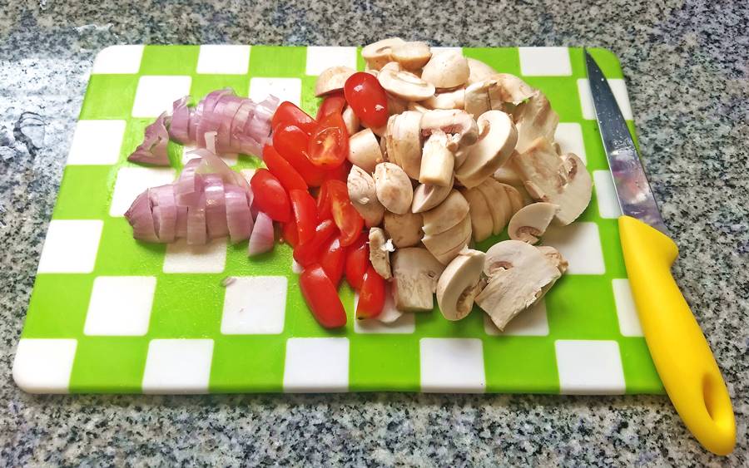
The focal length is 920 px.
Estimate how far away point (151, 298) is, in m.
0.425
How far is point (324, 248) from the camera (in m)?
0.428
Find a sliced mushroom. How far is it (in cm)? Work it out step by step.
Location: (555, 179)
Edge pixels: (528, 149), (584, 209)
Span in pixels = √((584 - 528)² + (209 - 149)²) = 82 px
True span ≈ 4.0 cm
Distance = focal length × true span / span in pixels = 920 × 4.0 / 82 = 44.9 cm
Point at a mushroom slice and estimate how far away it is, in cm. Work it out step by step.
Location: (514, 280)
Edge pixels: (490, 317), (534, 247)
Span in pixels = √((534 - 490)² + (317 - 247)²) = 83 px
True span ≈ 3.8 cm
Distance = focal length × true span / span in pixels = 920 × 3.8 / 83 = 42.1 cm
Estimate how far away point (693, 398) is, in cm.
39.2
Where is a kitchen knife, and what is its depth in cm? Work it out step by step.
Location: (658, 287)
Edge pixels: (585, 51), (718, 453)
Span in pixels = √((718 - 585)² + (453 - 51)²) = 423 px
True span ≈ 19.0 cm
Distance = focal length × true span / span in pixels = 920 × 19.0 / 423 = 41.3 cm
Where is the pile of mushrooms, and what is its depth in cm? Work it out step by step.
Location: (458, 182)
Edge pixels: (396, 37), (516, 314)
Span in pixels = √((516 - 396)² + (314 - 37)²) = 302 px
True span ≈ 13.8 cm
Distance = focal length × true span / span in pixels = 920 × 13.8 / 302 = 42.0 cm
